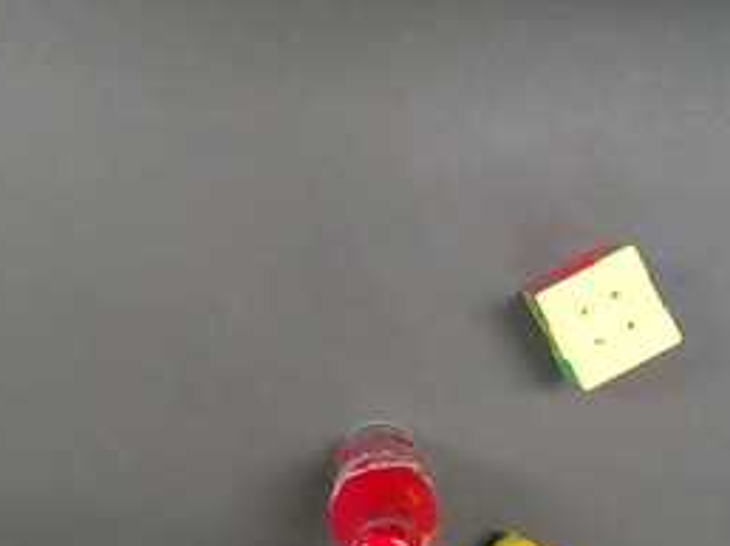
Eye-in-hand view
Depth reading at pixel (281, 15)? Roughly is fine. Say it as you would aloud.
six hundred four millimetres
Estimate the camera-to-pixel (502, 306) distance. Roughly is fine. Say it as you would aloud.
six hundred ten millimetres
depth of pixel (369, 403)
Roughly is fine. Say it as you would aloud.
six hundred ten millimetres
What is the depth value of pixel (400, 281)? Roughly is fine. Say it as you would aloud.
six hundred nine millimetres
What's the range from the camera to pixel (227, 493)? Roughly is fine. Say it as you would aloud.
six hundred eleven millimetres
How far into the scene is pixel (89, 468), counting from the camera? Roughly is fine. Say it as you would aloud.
six hundred nine millimetres
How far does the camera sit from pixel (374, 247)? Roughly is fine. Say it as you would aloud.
six hundred eight millimetres
